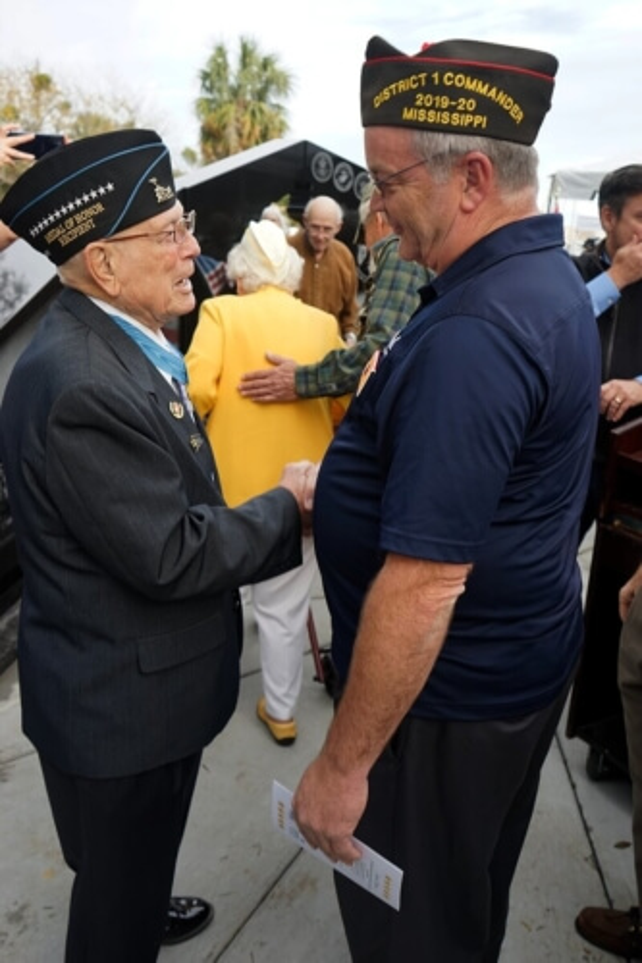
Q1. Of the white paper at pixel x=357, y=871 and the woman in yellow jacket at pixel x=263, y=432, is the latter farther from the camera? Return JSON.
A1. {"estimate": true}

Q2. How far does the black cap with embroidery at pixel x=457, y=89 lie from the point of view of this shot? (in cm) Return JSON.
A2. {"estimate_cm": 161.3}

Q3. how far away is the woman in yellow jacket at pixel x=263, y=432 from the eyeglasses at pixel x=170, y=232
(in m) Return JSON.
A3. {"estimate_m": 1.200}

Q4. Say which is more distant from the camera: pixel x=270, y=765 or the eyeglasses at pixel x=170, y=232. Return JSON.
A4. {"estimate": "pixel x=270, y=765"}

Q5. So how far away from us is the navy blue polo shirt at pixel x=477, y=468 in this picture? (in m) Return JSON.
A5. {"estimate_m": 1.541}

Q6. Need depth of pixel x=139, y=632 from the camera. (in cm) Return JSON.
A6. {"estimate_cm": 183.1}

